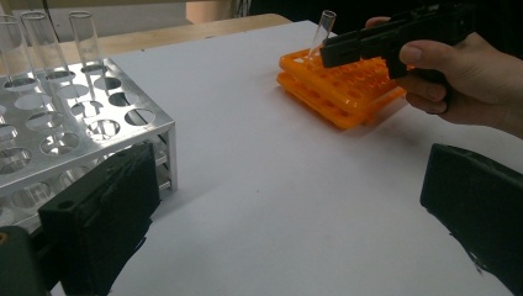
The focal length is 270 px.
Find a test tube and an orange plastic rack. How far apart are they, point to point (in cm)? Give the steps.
Test tube: pixel (80, 17), depth: about 18.3 cm
Orange plastic rack: pixel (347, 90), depth: about 31.1 cm
Offset across the image: about 22.6 cm
Depth offset = 31.1 - 18.3 = 12.8 cm
Distance = sqrt(offset across the image^2 + depth offset^2) = sqrt(22.6^2 + 12.8^2) = 26.0 cm
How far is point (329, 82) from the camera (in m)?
0.32
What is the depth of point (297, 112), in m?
0.35
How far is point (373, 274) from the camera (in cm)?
20.7
